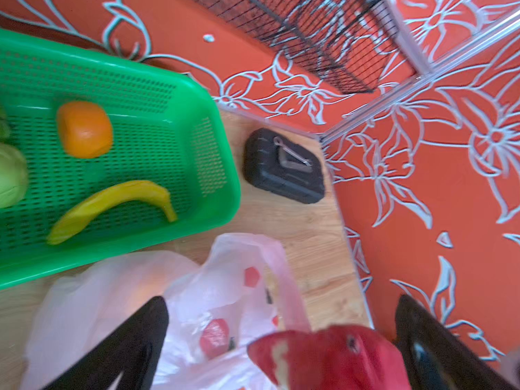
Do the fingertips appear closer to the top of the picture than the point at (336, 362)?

Yes.

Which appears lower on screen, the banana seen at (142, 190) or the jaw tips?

The jaw tips.

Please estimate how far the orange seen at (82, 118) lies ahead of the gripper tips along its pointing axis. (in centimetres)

25.1 centimetres.

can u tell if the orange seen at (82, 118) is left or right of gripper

Left.

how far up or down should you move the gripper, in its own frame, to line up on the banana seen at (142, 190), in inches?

Down 3.7 inches.

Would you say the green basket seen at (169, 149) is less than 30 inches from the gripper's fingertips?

Yes.

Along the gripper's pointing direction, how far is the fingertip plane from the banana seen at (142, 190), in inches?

10.0 inches.

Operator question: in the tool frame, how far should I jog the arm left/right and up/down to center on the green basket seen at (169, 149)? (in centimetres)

Left 21.0 centimetres / down 7.3 centimetres.

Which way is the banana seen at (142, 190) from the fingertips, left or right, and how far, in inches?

Left 8.3 inches.

